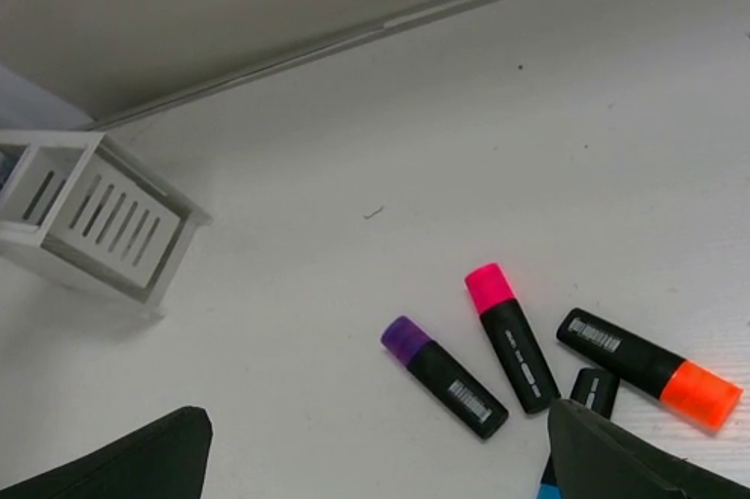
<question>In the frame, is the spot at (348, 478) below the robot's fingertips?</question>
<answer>Yes.</answer>
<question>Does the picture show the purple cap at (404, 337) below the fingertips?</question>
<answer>No.</answer>
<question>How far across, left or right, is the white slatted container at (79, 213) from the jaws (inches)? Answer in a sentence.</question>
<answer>The lateral move that lines the hand up with the white slatted container at (79, 213) is 9.8 inches to the left.</answer>
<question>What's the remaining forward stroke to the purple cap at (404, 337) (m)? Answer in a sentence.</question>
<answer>Depth-wise, along the approach, the purple cap at (404, 337) lies in front of the fingers by 0.182 metres.</answer>
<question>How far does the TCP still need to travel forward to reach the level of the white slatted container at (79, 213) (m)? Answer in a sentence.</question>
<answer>The forward distance from the fingertips along the gripper's pointing direction to the white slatted container at (79, 213) is 0.301 metres.</answer>
